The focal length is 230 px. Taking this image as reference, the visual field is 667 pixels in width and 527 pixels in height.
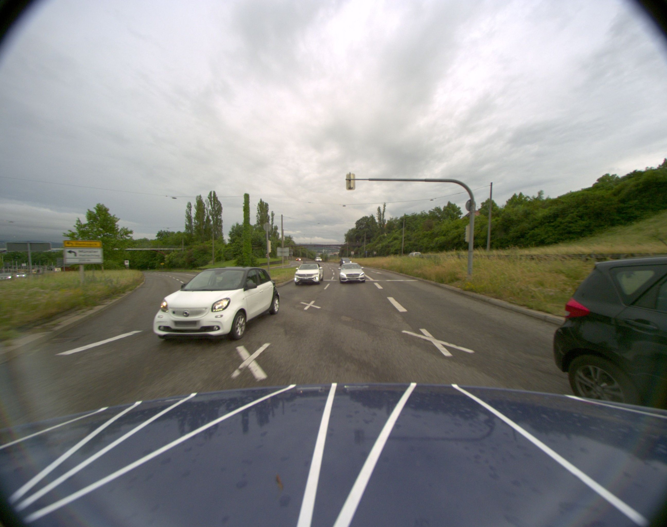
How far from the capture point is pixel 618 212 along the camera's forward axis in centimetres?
2490

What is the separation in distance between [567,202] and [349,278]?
34.4m

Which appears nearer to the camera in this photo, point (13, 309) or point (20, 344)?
point (20, 344)

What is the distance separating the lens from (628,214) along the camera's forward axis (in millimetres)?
23890

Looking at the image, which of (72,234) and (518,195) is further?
(518,195)

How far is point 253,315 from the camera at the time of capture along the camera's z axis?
5.61m

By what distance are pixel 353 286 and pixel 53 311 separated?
1293 centimetres

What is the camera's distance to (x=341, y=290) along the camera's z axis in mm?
13755

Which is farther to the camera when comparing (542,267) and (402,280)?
(402,280)

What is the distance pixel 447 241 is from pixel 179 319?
52745mm

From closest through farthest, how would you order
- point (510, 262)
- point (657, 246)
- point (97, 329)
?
point (97, 329) → point (510, 262) → point (657, 246)

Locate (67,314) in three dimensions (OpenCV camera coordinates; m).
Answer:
(-8.37, 1.51, 7.32)

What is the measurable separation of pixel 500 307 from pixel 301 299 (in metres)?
7.65

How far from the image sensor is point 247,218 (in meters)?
34.9

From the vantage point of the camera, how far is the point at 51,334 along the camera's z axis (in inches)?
216

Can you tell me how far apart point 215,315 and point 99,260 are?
11.7 metres

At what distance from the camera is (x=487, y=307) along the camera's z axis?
8.09m

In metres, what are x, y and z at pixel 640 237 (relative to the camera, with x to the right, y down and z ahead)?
(25.73, -2.44, 19.69)

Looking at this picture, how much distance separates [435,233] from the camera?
58975 mm

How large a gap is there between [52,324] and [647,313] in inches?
469

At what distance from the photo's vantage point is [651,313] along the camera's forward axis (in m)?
2.56

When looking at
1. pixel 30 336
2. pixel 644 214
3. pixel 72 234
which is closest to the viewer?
pixel 30 336

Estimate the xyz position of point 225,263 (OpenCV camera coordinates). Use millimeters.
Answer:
(-25338, -667, 54421)
